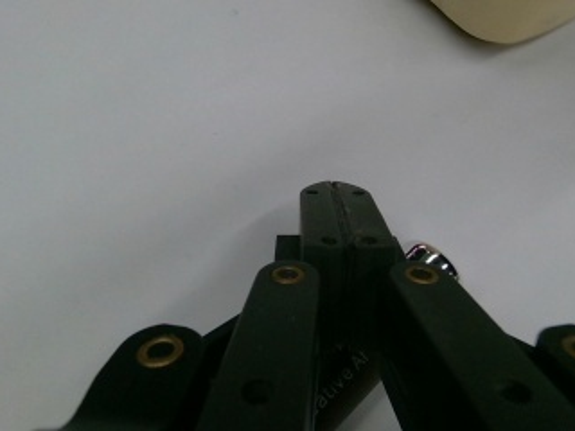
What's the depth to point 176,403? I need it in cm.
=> 5 cm
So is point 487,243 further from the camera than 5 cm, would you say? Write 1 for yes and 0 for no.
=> 1
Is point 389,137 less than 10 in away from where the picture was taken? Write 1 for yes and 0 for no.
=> 1
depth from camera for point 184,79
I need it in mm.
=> 144 mm
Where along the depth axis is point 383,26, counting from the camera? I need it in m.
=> 0.15 m
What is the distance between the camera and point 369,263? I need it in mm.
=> 77 mm
